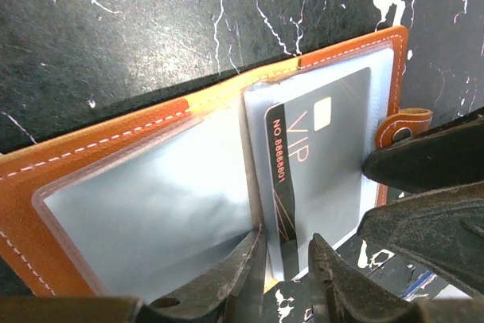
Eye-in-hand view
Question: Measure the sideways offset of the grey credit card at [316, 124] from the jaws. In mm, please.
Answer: Probably 12 millimeters right.

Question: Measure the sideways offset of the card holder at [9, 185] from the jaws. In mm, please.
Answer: Probably 67 millimeters left.

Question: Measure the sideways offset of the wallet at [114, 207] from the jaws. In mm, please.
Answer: Probably 49 millimeters left.

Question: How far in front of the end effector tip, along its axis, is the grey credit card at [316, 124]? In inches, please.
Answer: About 0.9 inches, forward only.

